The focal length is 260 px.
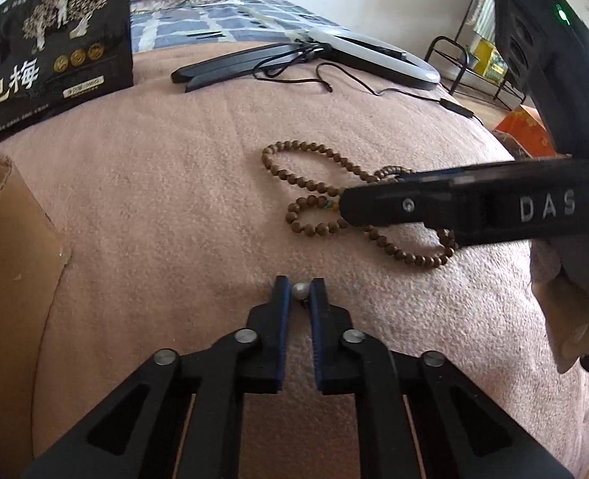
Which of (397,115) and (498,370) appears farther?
(397,115)

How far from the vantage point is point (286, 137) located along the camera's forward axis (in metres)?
0.183

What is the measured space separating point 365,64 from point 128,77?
303mm

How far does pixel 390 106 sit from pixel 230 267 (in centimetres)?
25.3

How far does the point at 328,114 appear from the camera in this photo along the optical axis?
213 mm

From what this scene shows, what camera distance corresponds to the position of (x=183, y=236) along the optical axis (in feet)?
0.404

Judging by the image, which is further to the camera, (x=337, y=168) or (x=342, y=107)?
(x=342, y=107)

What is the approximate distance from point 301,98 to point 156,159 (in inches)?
5.76

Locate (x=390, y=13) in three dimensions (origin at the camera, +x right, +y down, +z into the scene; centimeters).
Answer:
(62.8, -145.2, 113.6)

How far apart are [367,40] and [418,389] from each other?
0.603 m

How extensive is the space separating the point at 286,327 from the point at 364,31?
1837 mm

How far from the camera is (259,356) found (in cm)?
7.4

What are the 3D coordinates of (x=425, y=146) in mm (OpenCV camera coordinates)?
(126, -87, 218)

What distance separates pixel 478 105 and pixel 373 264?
217.8 cm

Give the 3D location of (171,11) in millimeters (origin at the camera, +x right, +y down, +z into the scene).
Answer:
(-372, -663, 486)

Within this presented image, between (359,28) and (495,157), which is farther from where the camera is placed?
(359,28)

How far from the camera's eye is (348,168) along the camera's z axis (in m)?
0.170

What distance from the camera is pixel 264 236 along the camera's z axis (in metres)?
0.132

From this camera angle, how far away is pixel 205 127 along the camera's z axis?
173 millimetres

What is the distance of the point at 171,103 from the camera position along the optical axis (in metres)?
0.186

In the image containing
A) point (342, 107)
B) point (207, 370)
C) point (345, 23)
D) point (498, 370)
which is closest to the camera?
point (207, 370)

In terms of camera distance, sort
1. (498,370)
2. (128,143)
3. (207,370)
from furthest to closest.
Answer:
(128,143)
(498,370)
(207,370)

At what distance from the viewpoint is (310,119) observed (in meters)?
0.202
